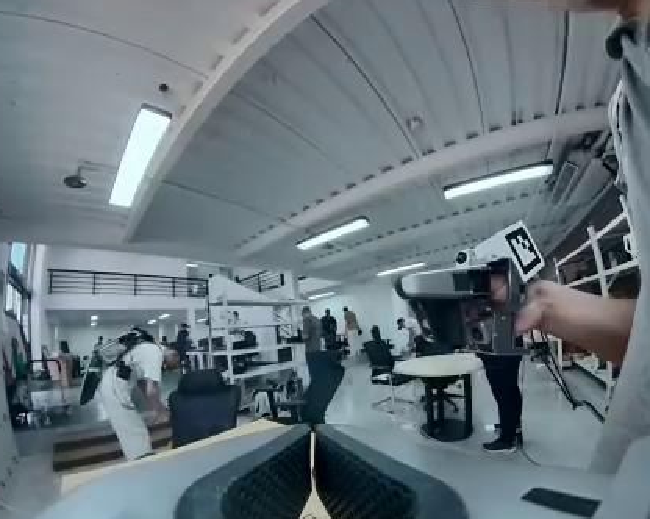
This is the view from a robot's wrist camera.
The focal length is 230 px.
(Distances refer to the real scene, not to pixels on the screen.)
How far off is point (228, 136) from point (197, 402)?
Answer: 7.1 feet
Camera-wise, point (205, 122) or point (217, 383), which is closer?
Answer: point (217, 383)
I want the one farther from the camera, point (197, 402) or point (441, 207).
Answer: point (441, 207)
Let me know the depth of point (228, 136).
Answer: 6.5 feet
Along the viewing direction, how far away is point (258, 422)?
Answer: 3.1 feet
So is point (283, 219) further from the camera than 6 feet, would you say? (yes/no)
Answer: yes
